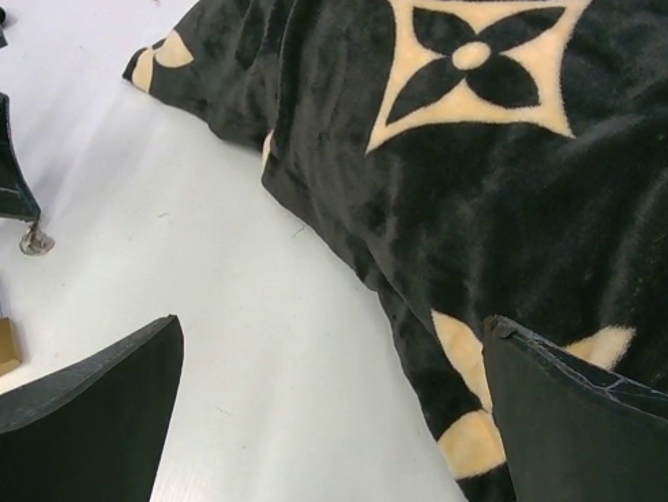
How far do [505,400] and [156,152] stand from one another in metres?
0.52

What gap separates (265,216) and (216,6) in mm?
203

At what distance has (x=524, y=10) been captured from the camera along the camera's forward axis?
325 mm

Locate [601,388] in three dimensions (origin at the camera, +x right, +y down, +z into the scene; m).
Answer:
(0.048, 0.024, 0.093)

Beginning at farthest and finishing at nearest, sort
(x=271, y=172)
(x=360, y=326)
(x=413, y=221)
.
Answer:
(x=271, y=172)
(x=360, y=326)
(x=413, y=221)

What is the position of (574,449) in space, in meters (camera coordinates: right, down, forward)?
(0.042, 0.035, 0.092)

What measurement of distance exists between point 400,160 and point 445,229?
5.6 centimetres

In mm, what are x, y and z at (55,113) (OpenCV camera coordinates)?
(-319, -157, 612)

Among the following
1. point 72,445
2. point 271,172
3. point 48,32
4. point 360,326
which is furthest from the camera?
point 48,32

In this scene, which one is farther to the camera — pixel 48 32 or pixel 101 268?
pixel 48 32

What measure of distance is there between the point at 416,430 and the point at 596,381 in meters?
0.32

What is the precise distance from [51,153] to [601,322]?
559mm

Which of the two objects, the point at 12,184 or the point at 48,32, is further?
the point at 48,32

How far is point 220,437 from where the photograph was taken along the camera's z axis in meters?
0.40

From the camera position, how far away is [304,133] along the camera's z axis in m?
0.42

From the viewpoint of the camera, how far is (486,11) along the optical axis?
0.33m

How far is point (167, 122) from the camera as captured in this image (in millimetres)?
594

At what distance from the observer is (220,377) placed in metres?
0.42

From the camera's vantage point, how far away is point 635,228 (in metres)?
0.26

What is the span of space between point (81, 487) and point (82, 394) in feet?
0.05

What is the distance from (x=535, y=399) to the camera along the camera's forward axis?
110mm

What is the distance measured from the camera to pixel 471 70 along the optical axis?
31.9 centimetres

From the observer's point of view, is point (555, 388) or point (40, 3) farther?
point (40, 3)
